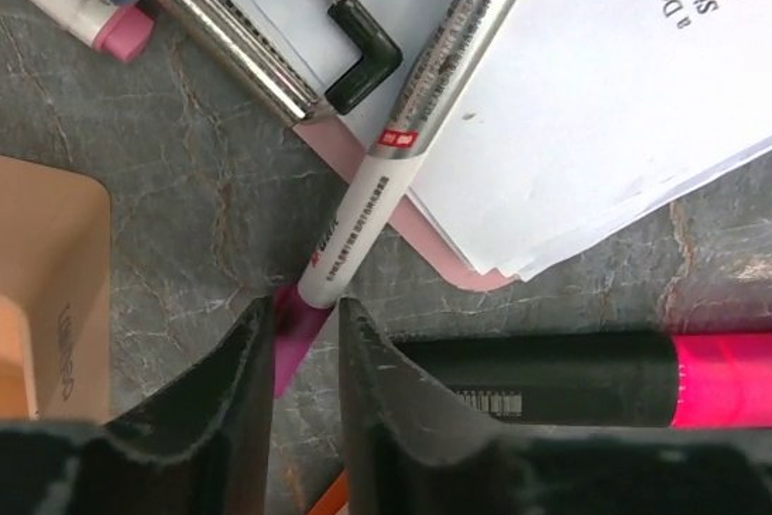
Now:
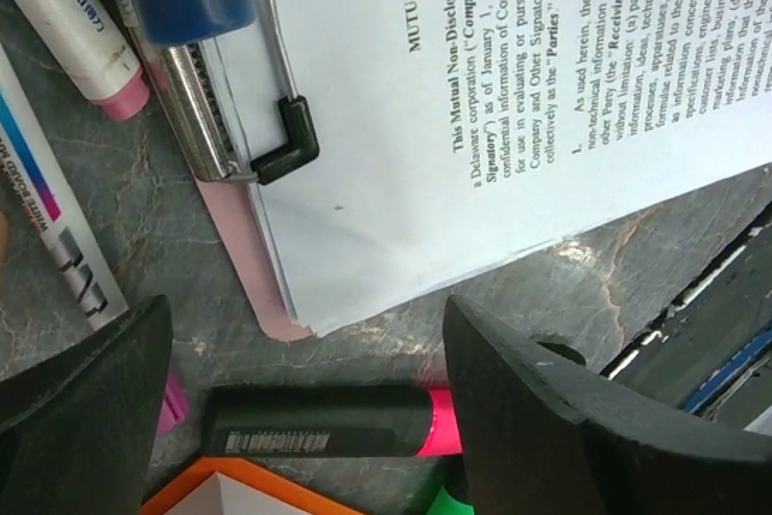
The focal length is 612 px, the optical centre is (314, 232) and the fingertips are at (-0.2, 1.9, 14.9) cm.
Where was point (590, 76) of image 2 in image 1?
out of view
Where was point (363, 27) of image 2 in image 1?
out of view
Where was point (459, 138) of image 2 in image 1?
out of view
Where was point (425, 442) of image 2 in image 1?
[677, 406]
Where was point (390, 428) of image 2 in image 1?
[609, 388]
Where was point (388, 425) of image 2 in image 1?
[606, 384]
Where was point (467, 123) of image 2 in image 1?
out of view
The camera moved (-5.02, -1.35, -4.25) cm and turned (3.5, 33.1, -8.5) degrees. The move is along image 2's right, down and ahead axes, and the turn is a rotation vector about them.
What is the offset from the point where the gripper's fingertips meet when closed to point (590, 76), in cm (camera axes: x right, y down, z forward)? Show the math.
In image 1: out of view, so can't triangulate
Depth by eye ≈ 15.5 cm
Right of the camera = (x − centre x) × depth ÷ focal length = (590 − 314) × 15.5 ÷ 612 = 7.0 cm
Down from the camera = (y − centre y) × depth ÷ focal length = (76 − 232) × 15.5 ÷ 612 = -4.0 cm
From the fingertips = (right, down, depth) − fingertips = (7.0, -4.0, 15.5) − (-0.2, 1.9, 14.9) = (7.2, -5.9, 0.6) cm
Would the fingertips close on that exact spot? no
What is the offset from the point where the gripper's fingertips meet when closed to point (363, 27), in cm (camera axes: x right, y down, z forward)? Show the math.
In image 1: out of view, so can't triangulate
Depth by eye ≈ 13.1 cm
Right of the camera = (x − centre x) × depth ÷ focal length = (363 − 314) × 13.1 ÷ 612 = 1.0 cm
Down from the camera = (y − centre y) × depth ÷ focal length = (27 − 232) × 13.1 ÷ 612 = -4.4 cm
From the fingertips = (right, down, depth) − fingertips = (1.0, -4.4, 13.1) − (-0.2, 1.9, 14.9) = (1.2, -6.3, -1.8) cm
Would the fingertips close on that exact spot? no
